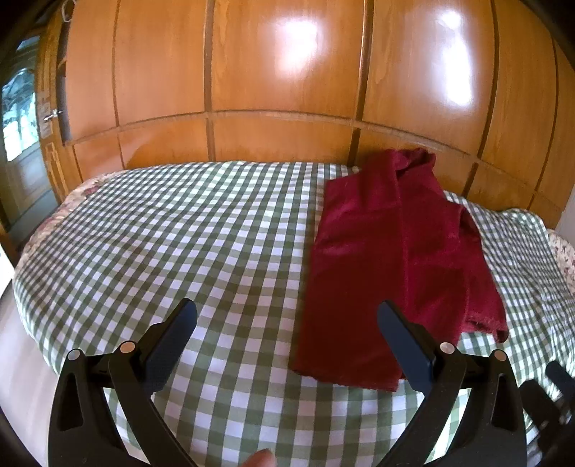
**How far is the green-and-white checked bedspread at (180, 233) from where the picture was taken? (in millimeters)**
332 millimeters

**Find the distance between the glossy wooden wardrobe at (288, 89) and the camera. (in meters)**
0.447 meters

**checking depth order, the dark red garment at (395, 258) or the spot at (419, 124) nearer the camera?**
The dark red garment at (395, 258)

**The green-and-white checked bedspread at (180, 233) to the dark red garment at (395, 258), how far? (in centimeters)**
32.0 centimeters

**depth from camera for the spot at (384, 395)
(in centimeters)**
15.6 centimeters

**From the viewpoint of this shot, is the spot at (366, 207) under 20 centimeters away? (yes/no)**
No

